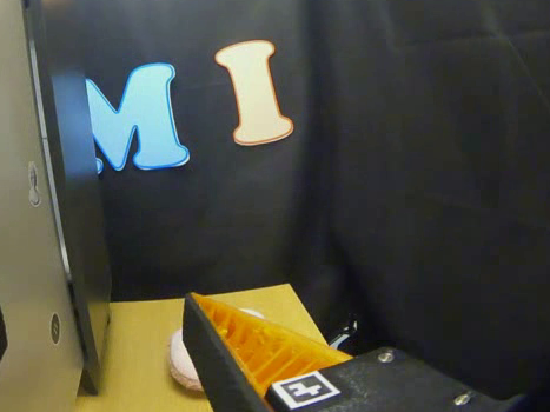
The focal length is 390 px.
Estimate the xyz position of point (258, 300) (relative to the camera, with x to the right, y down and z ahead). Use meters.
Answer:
(-0.019, 0.240, 0.840)

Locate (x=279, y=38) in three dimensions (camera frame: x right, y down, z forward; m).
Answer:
(0.048, -0.501, 0.948)

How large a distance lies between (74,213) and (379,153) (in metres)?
0.72

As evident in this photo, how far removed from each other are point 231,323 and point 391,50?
0.85 metres

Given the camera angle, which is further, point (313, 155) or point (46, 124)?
point (313, 155)

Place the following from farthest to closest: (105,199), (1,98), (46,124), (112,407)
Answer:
(105,199)
(112,407)
(46,124)
(1,98)

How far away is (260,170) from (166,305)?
0.44m

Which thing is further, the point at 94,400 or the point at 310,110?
the point at 310,110

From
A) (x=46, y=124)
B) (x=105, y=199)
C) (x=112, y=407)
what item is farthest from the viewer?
(x=105, y=199)

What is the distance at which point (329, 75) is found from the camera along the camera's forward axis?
97.2cm

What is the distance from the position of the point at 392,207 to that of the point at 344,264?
9.92 inches

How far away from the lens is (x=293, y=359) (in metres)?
0.11

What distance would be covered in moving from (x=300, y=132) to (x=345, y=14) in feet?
1.24

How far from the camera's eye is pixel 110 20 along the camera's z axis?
0.83 metres

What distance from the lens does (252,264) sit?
3.302 feet

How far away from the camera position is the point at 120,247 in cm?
89.3

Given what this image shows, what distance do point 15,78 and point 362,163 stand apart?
824 mm

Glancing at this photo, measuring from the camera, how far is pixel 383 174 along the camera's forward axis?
893 mm

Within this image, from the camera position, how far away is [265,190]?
3.220 ft

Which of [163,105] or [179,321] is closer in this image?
[179,321]

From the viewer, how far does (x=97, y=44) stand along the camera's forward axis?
0.83 meters

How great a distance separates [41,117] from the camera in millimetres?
326

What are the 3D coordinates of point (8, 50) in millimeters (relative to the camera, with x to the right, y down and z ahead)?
(-227, -158, 241)
